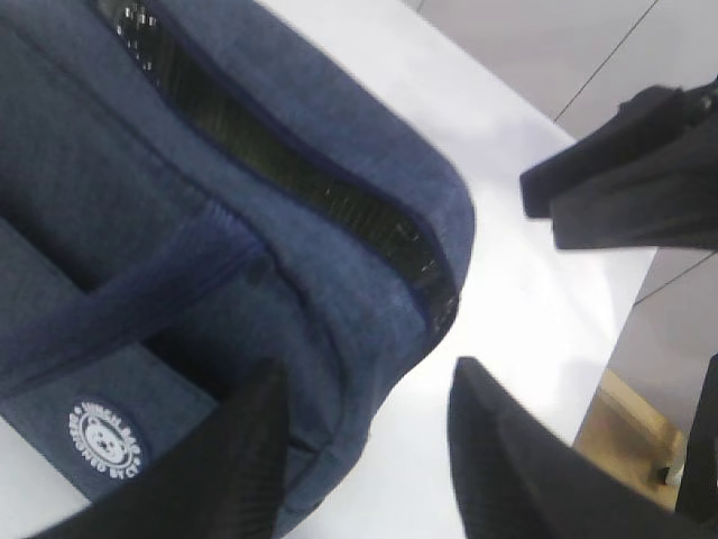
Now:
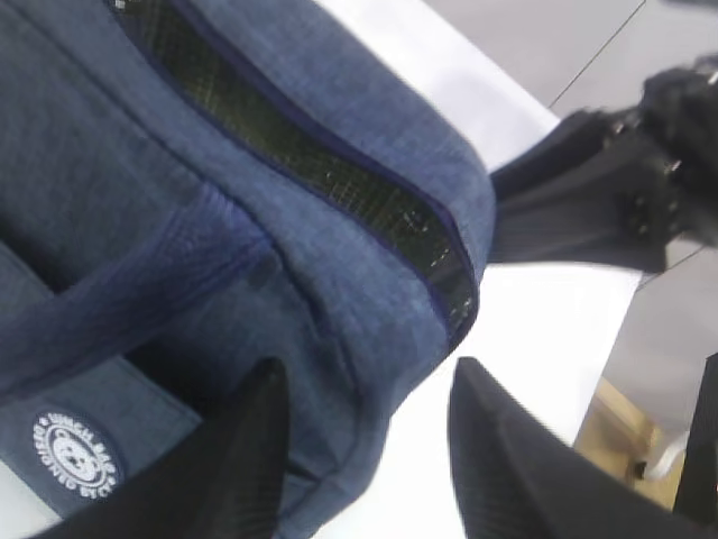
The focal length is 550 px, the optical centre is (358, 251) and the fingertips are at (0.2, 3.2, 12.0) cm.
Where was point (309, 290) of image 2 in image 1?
[296, 284]
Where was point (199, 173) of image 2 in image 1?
[205, 192]
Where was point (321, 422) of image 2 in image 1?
[314, 397]
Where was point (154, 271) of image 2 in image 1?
[169, 271]
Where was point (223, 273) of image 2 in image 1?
[225, 271]
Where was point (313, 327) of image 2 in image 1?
[302, 314]
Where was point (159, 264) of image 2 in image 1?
[174, 265]
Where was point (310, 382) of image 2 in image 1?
[299, 364]
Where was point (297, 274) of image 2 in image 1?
[287, 271]
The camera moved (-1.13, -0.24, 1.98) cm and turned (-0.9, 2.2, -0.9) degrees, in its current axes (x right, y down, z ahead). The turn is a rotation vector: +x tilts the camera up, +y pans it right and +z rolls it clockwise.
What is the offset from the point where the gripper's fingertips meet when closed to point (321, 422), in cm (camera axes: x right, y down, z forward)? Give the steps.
Match in image 1: (314, 397)
Lens distortion: small
Corrected for the turn = (314, 397) rotated by (0.9, -2.2, 0.9) degrees = (291, 387)
Parallax in y = 387 - 422 = -35 px
Pixels from centre = 387 - 251 = 136 px
Depth = (focal length · move down - pixels from centre · move ahead) / parallax = (550 · (-0.24) - 136 · 1.98) / (-35) = (-132 - 269.28) / (-35) = -401.28 / (-35) = 11.5 cm
Right of the camera = (x - centre x) · depth / focal length = (321 - 358) · 11.5 / 550 = -0.8 cm
Down from the camera = (y - centre y) · depth / focal length = (422 - 251) · 11.5 / 550 = 3.6 cm
Offset = (right, down, depth) - fingertips = (-0.8, 3.6, 11.5) - (0.2, 3.2, 12.0) = (-1.0, 0.4, -0.5) cm
If I closed now, would that point be between the fingertips? yes
